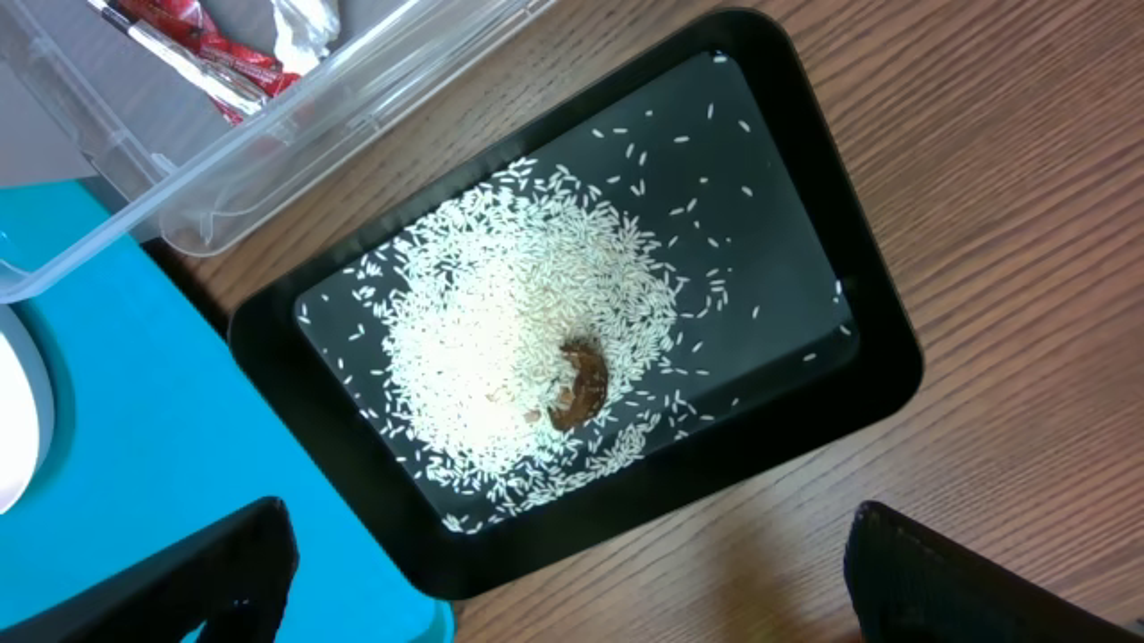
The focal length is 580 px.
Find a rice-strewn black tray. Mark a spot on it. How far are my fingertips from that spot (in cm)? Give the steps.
Where the fingertips would meet: pixel (565, 532), depth: about 9.5 cm
Rice-strewn black tray: pixel (808, 359), depth: about 29.2 cm
Ahead = object depth - fingertip depth = 29.2 - 9.5 = 19.7 cm
Right of the fingertips: about 12.2 cm
Down from the fingertips: about -1.4 cm
Total distance = sqrt(ahead^2 + right^2 + down^2) = sqrt(19.7^2 + 12.2^2 + (-1.4)^2) = 23.2 cm
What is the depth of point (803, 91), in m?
0.219
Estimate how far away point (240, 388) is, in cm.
31.2
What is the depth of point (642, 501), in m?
0.299
